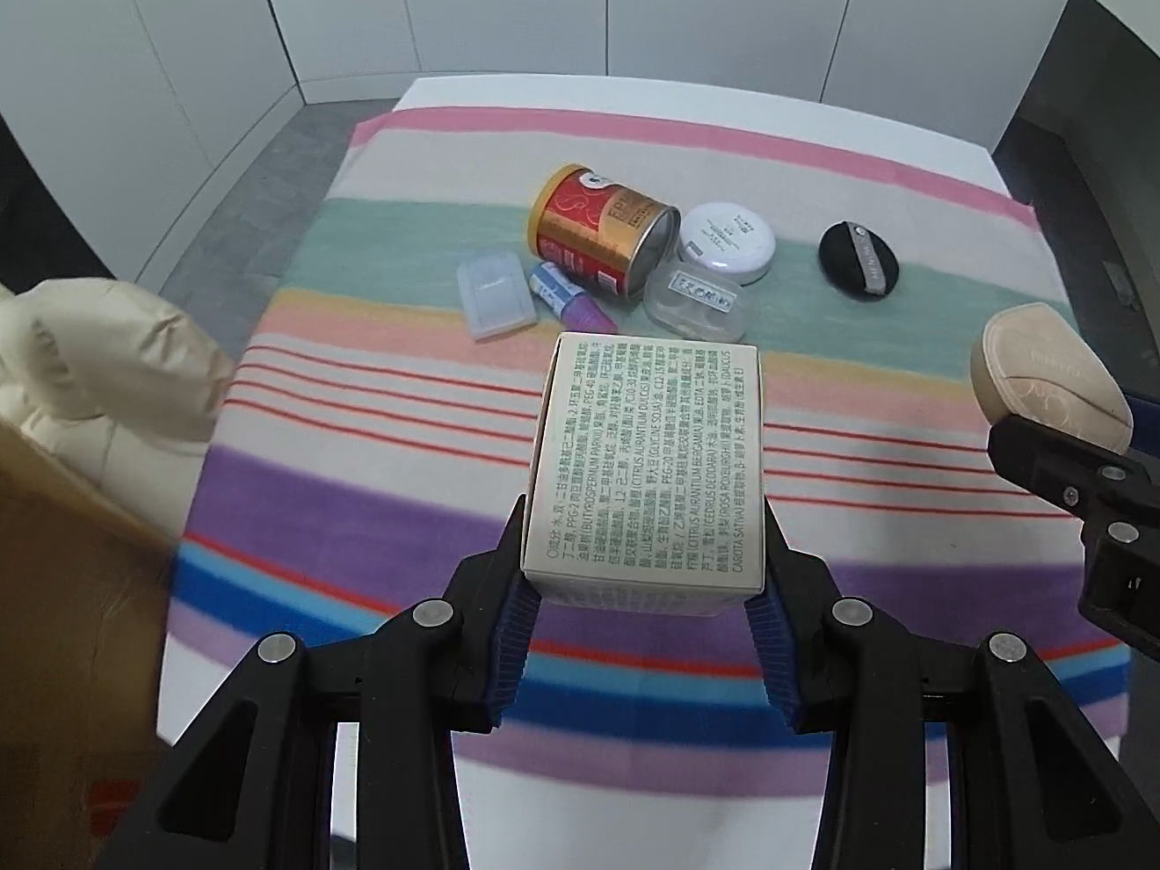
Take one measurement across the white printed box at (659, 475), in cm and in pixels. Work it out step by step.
Real span ≈ 4.2 cm
Edge pixels: (532, 466), (762, 484)
Apparent span = √((762 − 532)² + (484 − 466)²) = 231 px
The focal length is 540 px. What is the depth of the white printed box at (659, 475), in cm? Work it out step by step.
Distance from the camera = focal length × real span / apparent span = 540 × 4.2 / 231 = 9.8 cm
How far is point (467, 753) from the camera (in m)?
0.178
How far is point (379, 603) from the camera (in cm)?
20.7
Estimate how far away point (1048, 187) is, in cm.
113.8
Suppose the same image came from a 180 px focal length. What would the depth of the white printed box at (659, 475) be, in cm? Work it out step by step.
Distance from the camera = focal length × real span / apparent span = 180 × 4.2 / 231 = 3.3 cm
